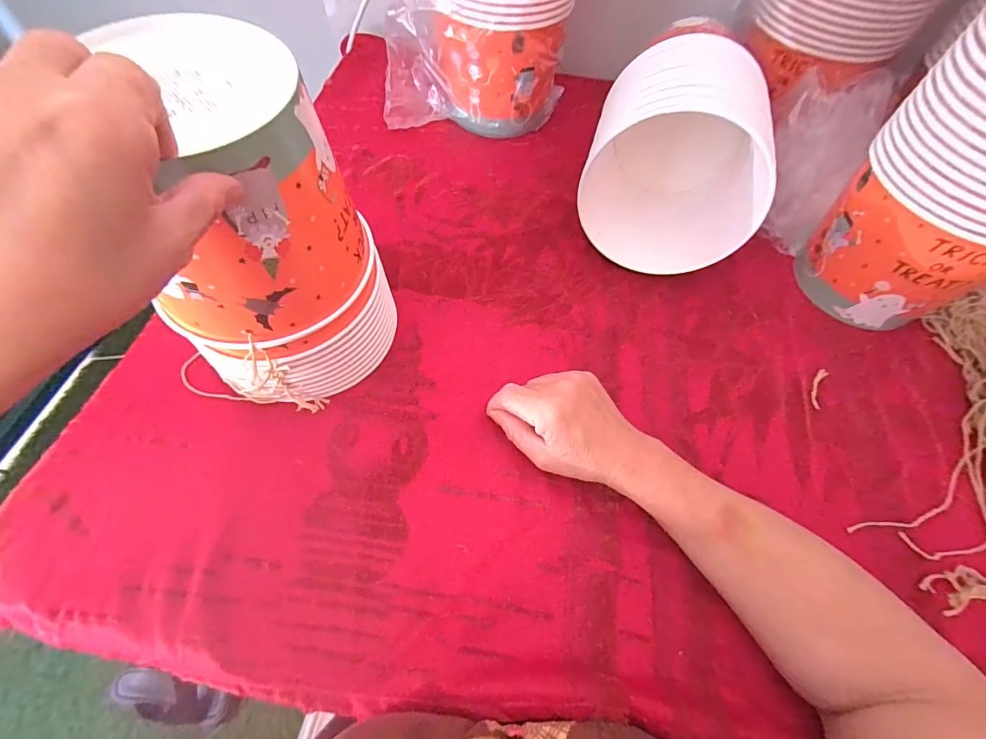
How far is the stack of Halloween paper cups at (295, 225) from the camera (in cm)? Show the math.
Edge pixels: (187, 12), (312, 411)
Real size: about 31.2 cm
Size in pixels = sqrt((312 - 187)^2 + (411 - 12)^2) = 418 px
Focal length: about 430 px
Distance from the camera = focal length * real size / size in pixels = 430 * 31.2 / 418 = 32.1 cm
